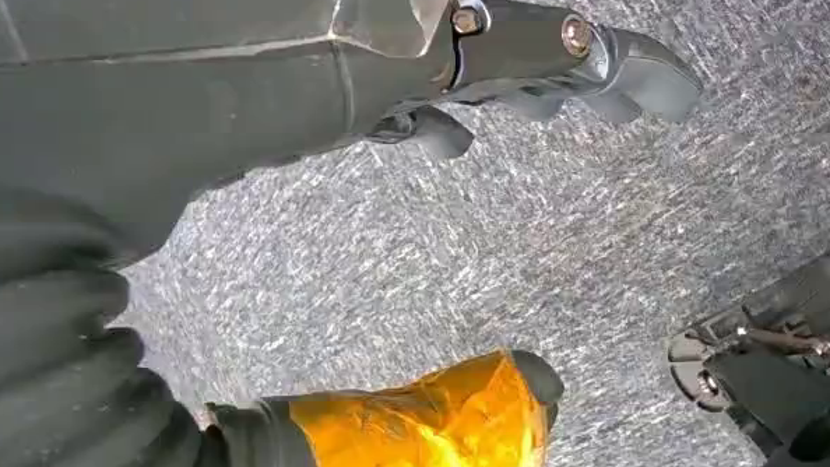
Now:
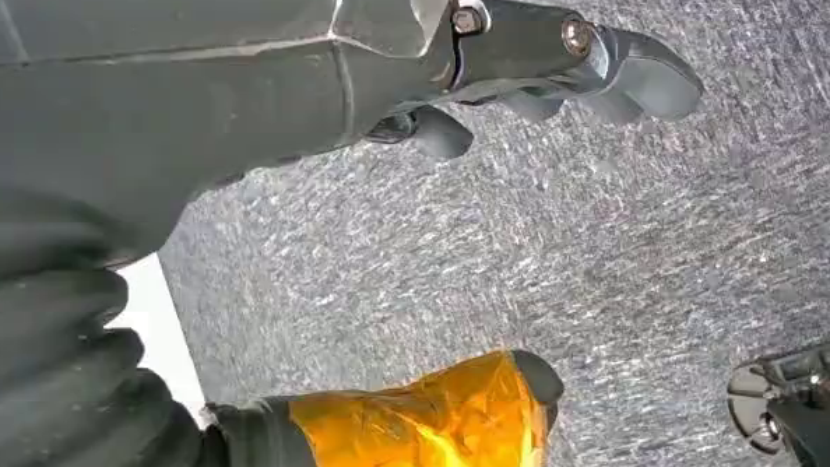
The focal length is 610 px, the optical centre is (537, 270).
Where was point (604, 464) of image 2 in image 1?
[568, 454]
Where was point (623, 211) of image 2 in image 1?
[547, 207]
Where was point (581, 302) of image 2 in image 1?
[522, 301]
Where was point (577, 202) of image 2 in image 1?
[504, 205]
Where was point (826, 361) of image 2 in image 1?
[751, 315]
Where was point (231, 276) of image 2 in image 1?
[176, 337]
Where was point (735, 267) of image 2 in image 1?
[657, 242]
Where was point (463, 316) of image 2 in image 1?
[413, 335]
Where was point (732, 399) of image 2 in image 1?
[674, 366]
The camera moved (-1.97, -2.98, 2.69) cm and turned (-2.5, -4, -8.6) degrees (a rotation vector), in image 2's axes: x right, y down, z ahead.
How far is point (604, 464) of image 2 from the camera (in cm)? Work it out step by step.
Same point in image 1: (568, 454)
Lens distortion: small
Without the rotation = (568, 454) rotated by (2.5, 4, 8.6) degrees = (584, 432)
Shift in y = 432 - 464 = -32 px
Pixels from centre = 432 - 270 = 162 px
Depth = (focal length · move down - pixels from centre · move ahead) / shift = (610 · (-2.98) - 162 · 2.69) / (-32) = (-1817.8 - 435.78) / (-32) = -2253.58 / (-32) = 70.4 cm
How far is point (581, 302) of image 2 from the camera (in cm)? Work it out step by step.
Same point in image 1: (522, 301)
Lens distortion: small
Without the rotation = (522, 301) rotated by (2.5, 4, 8.6) degrees = (562, 275)
Shift in y = 275 - 302 = -27 px
Pixels from centre = 275 - 270 = 5 px
Depth = (focal length · move down - pixels from centre · move ahead) / shift = (610 · (-2.98) - 5 · 2.69) / (-27) = (-1817.8 - 13.45) / (-27) = -1831.25 / (-27) = 67.8 cm
